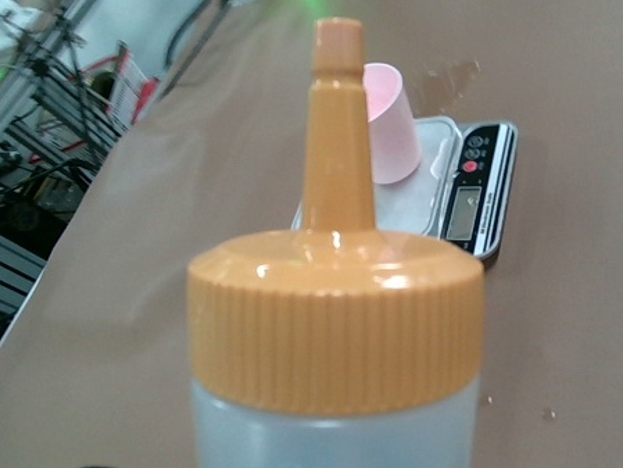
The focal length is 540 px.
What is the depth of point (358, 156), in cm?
8.8
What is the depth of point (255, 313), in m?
0.071
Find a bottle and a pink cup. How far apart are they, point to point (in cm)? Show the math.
Bottle: pixel (335, 329), depth ≈ 7.0 cm
Pink cup: pixel (396, 153), depth ≈ 45.5 cm
Offset in the image plane ≈ 9.2 cm
Depth offset = 45.5 − 7.0 = 38.5 cm
Distance = √(offset in the image plane² + depth offset²) = √(9.2² + 38.5²) = 39.6 cm
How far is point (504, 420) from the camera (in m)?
0.378
